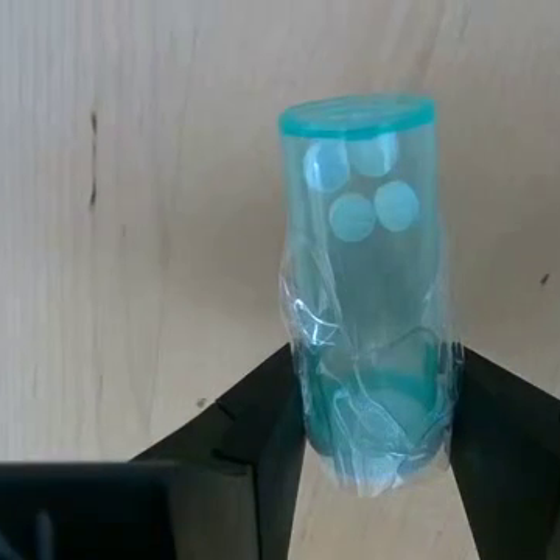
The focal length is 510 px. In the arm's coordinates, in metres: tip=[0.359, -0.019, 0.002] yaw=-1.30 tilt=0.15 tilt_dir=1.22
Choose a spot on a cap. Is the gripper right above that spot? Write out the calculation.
Cap: at (369, 420)
Spot straight below the gripper: (372, 372)
Error right in the picture ≈ 0.000 m
Error up in the picture ≈ 0.001 m
Picture right, in the arm's axes = (cos(yaw), sin(yaw)) = (cos(-1.30), sin(-1.30)) = (0.267, -0.964)
Picture up, in the arm's axes = (-sin(yaw), cos(yaw)) = (0.964, 0.267)
Move = error right * picture right + error up * picture up = 0.000 * (0.267, -0.964) + 0.001 * (0.964, 0.267) = (0.001, 0.000) m
New position = tip + move = (0.359, -0.019) + (0.001, 0.000) = (0.360, -0.019) m
Length of the move = sqrt(0.001^2 + 0.000^2) = 0.001 m
Lined up (within 0.02 m)? 0.001 < 0.02, so yes
